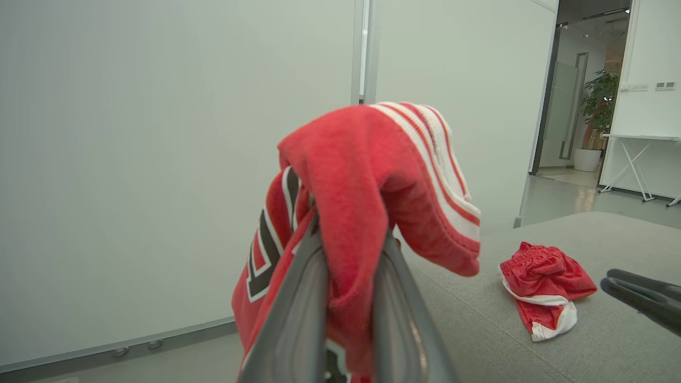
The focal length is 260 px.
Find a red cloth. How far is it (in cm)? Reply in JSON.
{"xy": [545, 278], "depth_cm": 44.8}
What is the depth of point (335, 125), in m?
0.08
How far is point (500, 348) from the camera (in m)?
0.42
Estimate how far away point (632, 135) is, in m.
2.93
